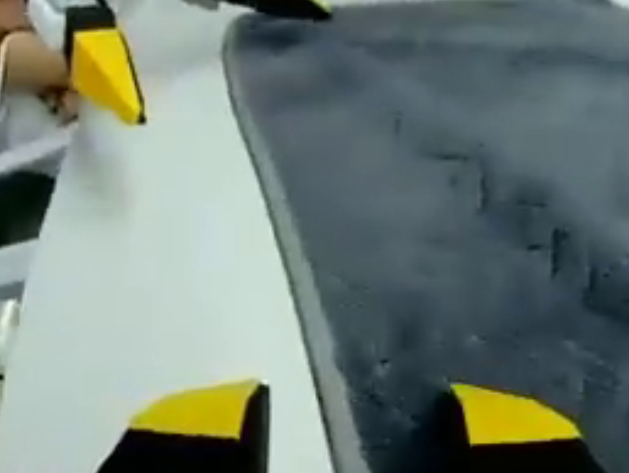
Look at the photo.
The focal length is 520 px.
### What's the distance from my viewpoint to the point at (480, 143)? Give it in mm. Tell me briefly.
The camera is separated from the point at (480, 143) by 220 mm.

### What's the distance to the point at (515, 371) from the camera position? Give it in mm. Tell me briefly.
Relative to the camera, the point at (515, 371) sits at a depth of 135 mm.

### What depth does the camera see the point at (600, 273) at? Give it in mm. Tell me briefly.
Looking through the camera, the point at (600, 273) is about 156 mm away.

